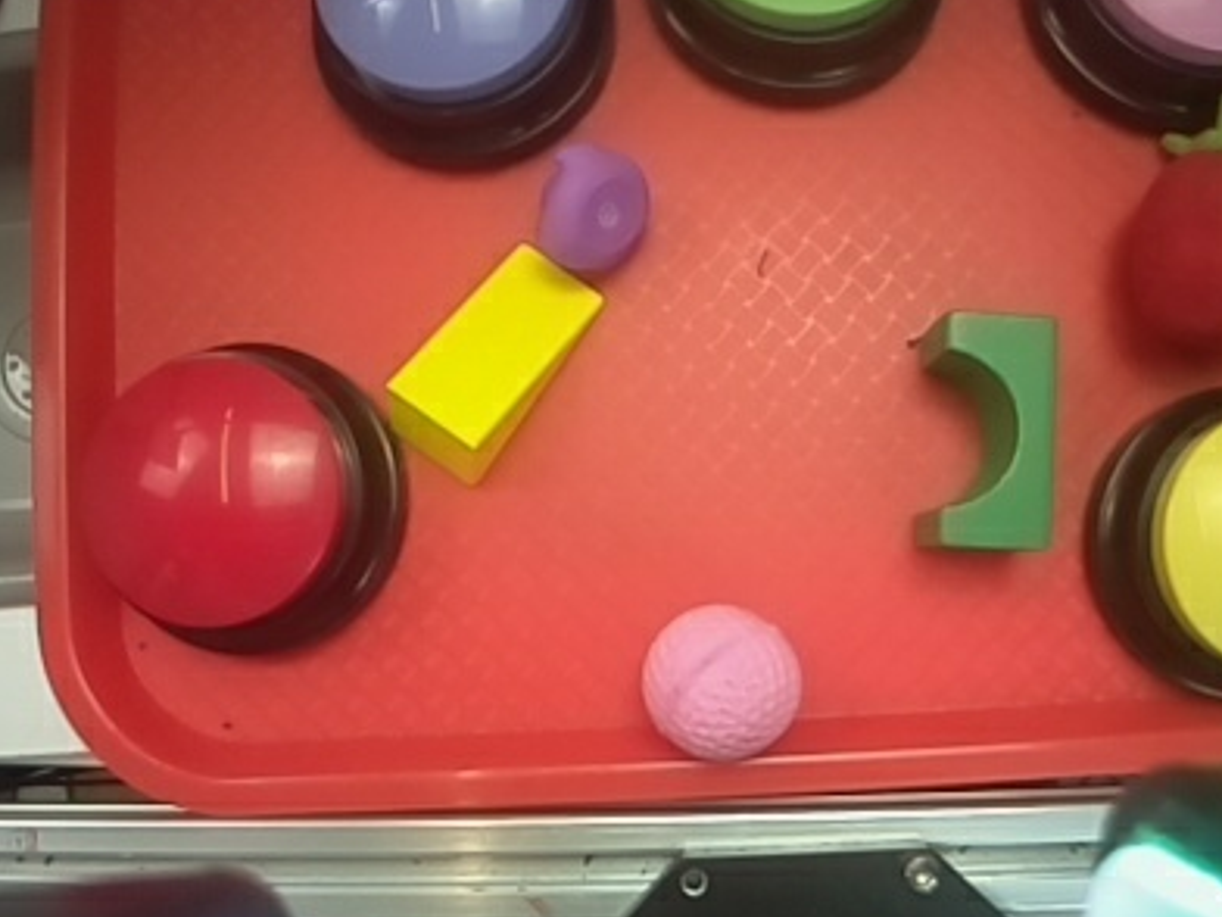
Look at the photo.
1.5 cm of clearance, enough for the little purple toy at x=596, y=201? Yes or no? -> No
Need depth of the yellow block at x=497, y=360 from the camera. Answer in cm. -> 28.7
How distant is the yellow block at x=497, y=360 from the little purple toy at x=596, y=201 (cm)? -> 5.2
